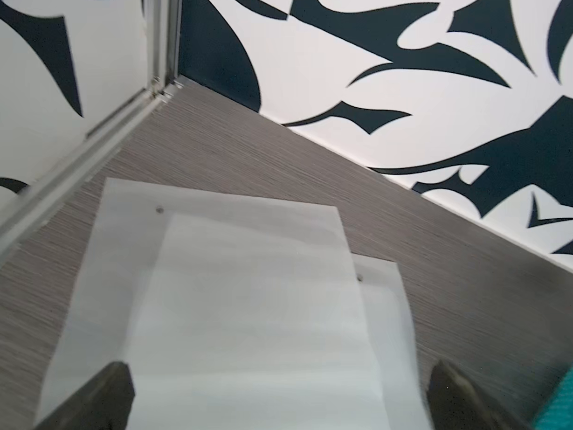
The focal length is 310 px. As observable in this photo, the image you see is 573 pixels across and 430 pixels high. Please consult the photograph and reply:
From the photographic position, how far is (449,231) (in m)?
0.436

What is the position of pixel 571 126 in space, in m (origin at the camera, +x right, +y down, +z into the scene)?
(0.342, -0.100, 0.386)

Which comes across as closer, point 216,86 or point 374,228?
point 374,228

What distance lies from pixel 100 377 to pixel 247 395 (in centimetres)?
17.6

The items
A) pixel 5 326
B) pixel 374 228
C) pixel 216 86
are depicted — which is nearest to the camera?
pixel 5 326

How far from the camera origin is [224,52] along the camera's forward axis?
0.415 meters

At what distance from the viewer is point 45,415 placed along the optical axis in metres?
0.191

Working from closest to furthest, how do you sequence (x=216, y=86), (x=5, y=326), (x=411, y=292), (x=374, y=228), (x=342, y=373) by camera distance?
(x=5, y=326) → (x=342, y=373) → (x=411, y=292) → (x=374, y=228) → (x=216, y=86)

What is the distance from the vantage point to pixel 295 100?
17.28 inches

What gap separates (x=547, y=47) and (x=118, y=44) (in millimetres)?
496

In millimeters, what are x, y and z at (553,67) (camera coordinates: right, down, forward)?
(293, -152, 349)

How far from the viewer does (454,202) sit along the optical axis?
0.495 meters

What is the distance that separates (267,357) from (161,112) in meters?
0.288

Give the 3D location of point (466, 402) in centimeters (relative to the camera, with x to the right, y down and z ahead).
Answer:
(4.5, 4.3, 8.1)

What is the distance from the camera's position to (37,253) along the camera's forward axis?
0.780ft

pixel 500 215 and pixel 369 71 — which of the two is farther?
pixel 500 215

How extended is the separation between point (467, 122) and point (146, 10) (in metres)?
0.432

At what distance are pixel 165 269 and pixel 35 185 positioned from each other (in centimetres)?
15.2

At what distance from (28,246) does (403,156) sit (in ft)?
1.470

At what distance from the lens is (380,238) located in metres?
0.383

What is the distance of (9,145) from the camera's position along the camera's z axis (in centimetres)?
29.1

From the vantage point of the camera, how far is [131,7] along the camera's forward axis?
37.0 cm
